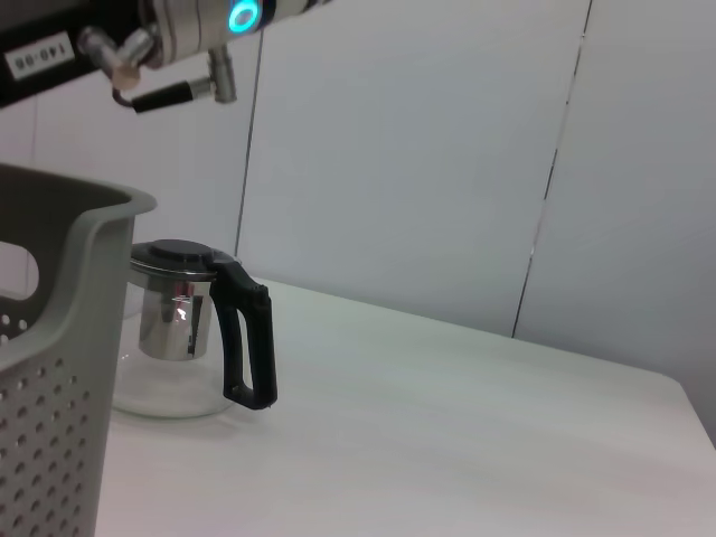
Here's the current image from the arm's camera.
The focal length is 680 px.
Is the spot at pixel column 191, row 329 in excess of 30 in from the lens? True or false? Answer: false
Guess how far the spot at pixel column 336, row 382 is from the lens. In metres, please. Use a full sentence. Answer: The distance from the camera to the spot at pixel column 336, row 382 is 0.64 m.
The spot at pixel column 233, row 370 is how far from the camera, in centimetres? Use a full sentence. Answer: From the lens, the spot at pixel column 233, row 370 is about 51 cm away.
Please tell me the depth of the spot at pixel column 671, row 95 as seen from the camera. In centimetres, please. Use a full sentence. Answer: The estimated depth of the spot at pixel column 671, row 95 from the camera is 80 cm.
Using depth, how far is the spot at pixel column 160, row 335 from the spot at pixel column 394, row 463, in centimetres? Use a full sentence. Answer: A string stretched from the spot at pixel column 160, row 335 to the spot at pixel column 394, row 463 would measure 20 cm.
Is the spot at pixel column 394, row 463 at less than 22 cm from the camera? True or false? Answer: false
